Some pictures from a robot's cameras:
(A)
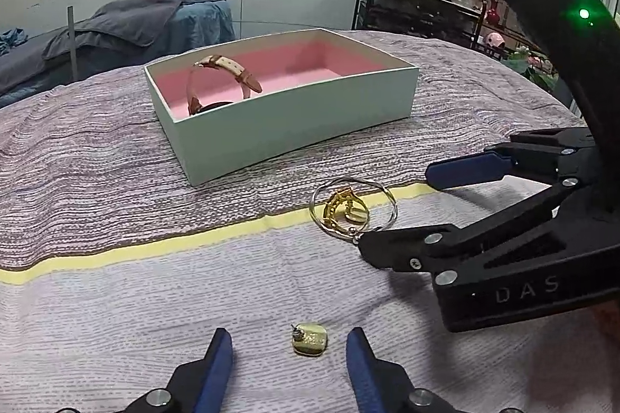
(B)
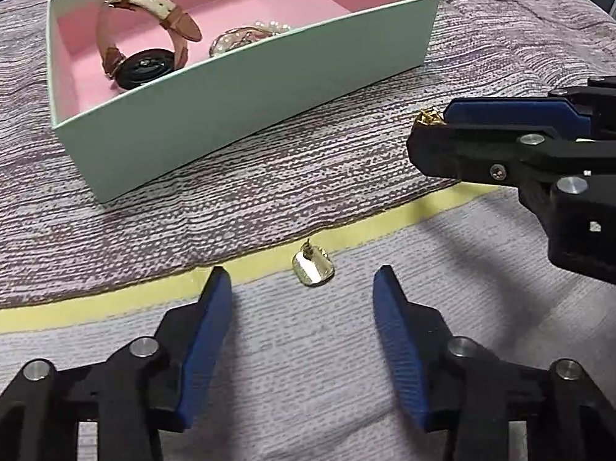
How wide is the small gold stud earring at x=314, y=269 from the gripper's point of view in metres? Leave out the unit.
0.015
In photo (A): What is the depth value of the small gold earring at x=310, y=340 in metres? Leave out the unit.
0.126
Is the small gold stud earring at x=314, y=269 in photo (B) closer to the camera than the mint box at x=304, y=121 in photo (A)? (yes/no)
yes
